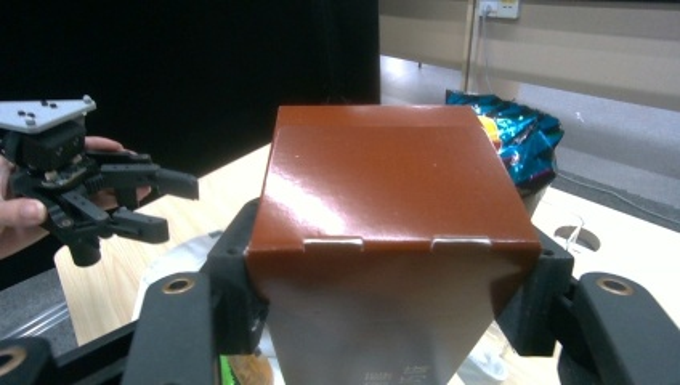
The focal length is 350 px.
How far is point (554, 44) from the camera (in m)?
1.355
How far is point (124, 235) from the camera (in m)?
0.277
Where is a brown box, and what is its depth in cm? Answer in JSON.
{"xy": [395, 246], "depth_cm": 6.5}
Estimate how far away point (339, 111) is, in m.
0.098
